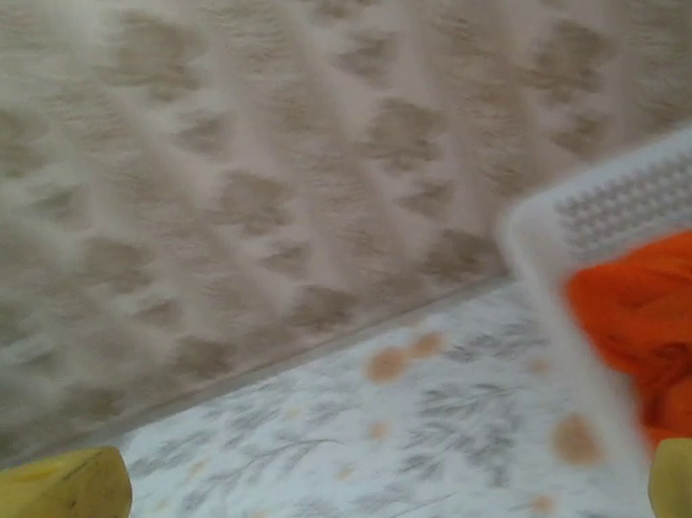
Where along the depth axis is the spot at pixel (203, 184), counting from the camera? The camera is 449 mm from the spot at pixel (203, 184).
Where along the depth axis is the spot at pixel (415, 387), counting from the camera? The camera is 440 mm from the spot at pixel (415, 387).
Where along the depth axis is the spot at pixel (25, 169), counting from the camera? The camera is 433 mm from the spot at pixel (25, 169).
Where along the depth axis is the spot at pixel (156, 392), counting from the camera? The camera is 589 mm from the spot at pixel (156, 392).
Where along the depth axis is the spot at pixel (163, 72), counting from the camera? The camera is 395 mm from the spot at pixel (163, 72).
